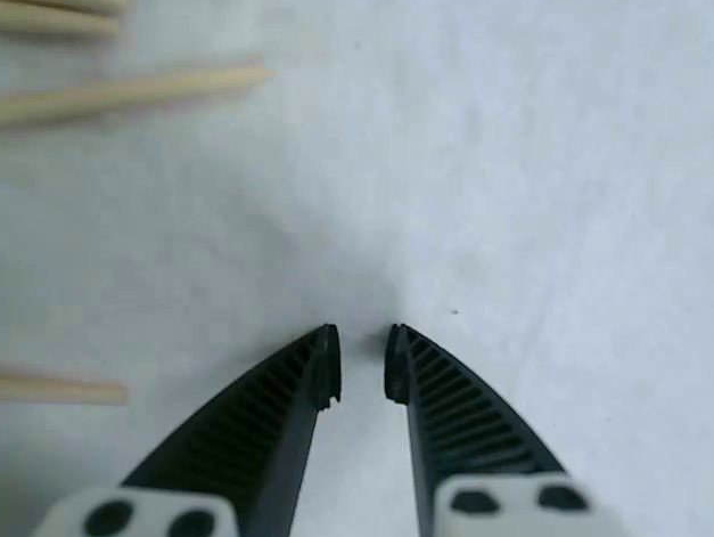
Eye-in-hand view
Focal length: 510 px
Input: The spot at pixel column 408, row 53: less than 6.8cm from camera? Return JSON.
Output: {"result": false}
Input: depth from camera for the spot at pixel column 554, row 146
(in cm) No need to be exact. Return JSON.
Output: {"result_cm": 15}
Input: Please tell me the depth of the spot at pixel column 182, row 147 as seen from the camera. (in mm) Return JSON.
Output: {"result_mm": 131}
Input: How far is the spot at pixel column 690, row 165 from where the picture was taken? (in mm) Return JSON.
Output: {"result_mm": 153}
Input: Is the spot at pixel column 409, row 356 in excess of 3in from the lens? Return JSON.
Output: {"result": true}
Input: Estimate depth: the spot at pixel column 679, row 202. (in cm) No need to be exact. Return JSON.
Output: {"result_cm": 16}
